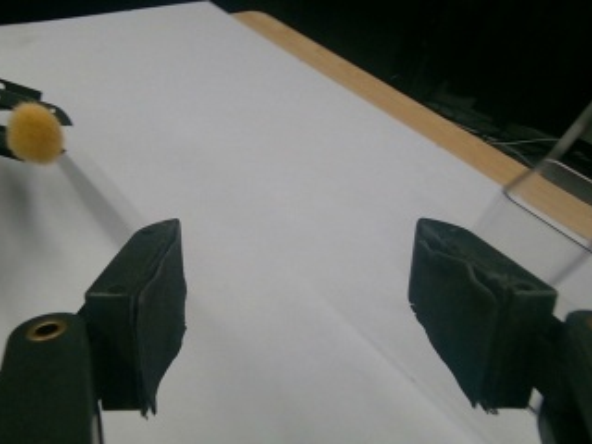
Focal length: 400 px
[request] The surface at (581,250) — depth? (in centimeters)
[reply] ~18.3 cm
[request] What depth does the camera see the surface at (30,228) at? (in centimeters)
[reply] ~24.3 cm
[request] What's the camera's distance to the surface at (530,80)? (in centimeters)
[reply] ~160.6 cm
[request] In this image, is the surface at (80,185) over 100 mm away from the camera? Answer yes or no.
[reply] yes
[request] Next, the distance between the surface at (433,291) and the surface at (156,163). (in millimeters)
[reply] ~271 mm
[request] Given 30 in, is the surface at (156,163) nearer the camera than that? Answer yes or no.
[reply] yes
